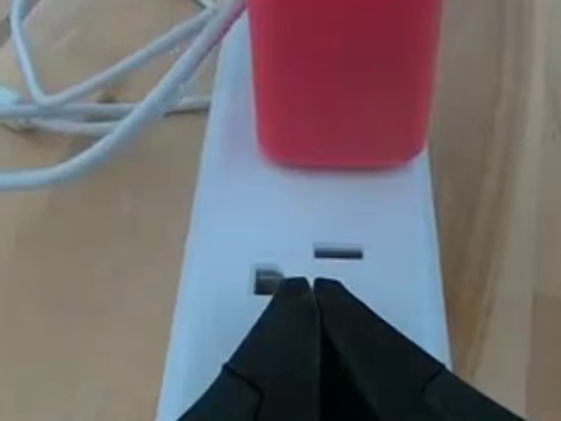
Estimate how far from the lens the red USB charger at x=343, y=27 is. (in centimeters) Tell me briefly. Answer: The red USB charger at x=343, y=27 appears at a camera distance of 11.1 cm.
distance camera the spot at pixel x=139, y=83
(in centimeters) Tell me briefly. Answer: Seen from the camera, the spot at pixel x=139, y=83 lies at a depth of 20.6 cm.
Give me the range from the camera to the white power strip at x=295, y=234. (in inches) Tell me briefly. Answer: The white power strip at x=295, y=234 appears at a camera distance of 4.9 in.
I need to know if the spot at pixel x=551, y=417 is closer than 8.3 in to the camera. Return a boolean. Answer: true
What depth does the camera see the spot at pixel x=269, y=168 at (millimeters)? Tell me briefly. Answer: The spot at pixel x=269, y=168 is at a depth of 135 mm.
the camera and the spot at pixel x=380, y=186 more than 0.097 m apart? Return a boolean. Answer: true
